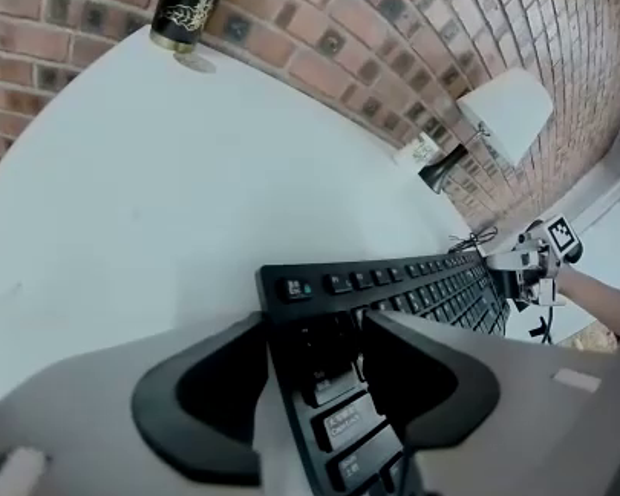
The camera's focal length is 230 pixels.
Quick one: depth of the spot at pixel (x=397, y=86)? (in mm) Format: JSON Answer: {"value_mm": 403}
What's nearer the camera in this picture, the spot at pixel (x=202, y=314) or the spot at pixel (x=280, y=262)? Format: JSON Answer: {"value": "spot at pixel (x=202, y=314)"}
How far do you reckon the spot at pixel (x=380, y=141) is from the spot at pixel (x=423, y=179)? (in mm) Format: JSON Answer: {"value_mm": 153}
